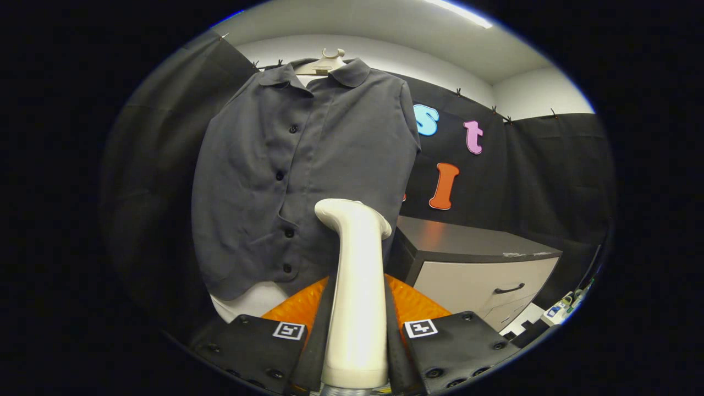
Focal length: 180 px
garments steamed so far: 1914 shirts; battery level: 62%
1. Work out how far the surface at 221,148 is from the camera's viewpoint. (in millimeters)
That's 269 millimeters.
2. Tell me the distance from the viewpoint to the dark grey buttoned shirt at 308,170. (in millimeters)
Approximately 297 millimeters.
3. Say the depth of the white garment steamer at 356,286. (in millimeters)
102 millimeters or so.
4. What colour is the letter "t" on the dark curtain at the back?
Pink or light purple
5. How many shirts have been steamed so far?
So far, 1914 shirts have been steamed.
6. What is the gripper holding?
A white handheld steamer
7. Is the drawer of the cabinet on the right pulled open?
No, the drawer is closed.
